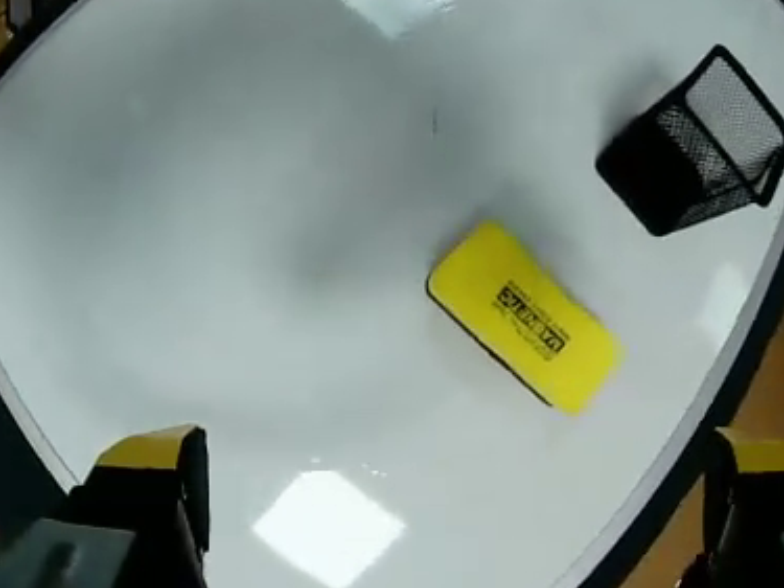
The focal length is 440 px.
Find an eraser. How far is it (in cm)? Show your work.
Location: (523, 319)
Opposite edges: (492, 354), (557, 283)
Size in the image = sqrt((557 - 492)^2 + (354 - 283)^2) = 96 px
Physical size: about 5.1 cm
Distance from the camera = focal length * physical size / size in the image = 440 * 5.1 / 96 = 23.4 cm
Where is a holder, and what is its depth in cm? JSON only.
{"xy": [695, 143], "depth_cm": 20.4}
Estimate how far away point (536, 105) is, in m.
0.283
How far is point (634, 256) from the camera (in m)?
0.276
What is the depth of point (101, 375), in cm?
19.1
